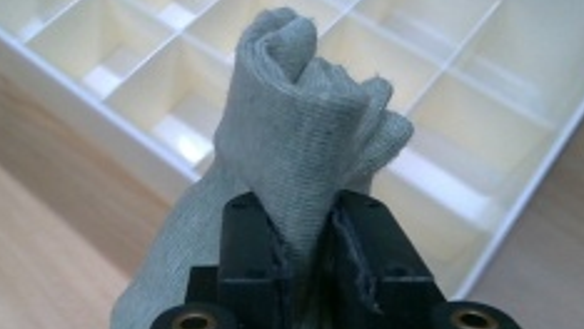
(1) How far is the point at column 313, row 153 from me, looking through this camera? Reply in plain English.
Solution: Maybe 8.7 centimeters.
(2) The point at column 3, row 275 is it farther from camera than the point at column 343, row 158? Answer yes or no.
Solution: Yes
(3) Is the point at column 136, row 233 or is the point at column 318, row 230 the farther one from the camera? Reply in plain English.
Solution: The point at column 136, row 233 is further.
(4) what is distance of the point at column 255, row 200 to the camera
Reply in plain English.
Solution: About 9.3 centimeters.
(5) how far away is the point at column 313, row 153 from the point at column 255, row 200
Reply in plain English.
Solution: Roughly 1.4 centimeters in a straight line.
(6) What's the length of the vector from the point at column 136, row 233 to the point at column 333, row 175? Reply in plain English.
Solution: roughly 20.3 centimeters
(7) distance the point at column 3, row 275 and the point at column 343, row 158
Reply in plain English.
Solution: 23.3 centimeters
